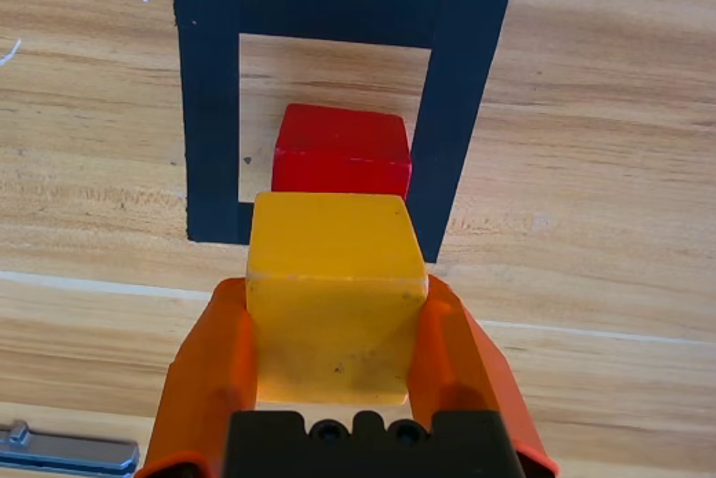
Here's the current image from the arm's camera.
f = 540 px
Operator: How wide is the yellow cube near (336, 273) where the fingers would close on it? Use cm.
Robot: About 4.1 centimeters
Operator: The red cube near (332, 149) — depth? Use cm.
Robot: About 15.6 centimeters
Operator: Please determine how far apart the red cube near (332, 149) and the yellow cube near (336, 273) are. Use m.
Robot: About 0.048 meters
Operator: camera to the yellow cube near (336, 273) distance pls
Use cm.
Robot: About 12.3 centimeters
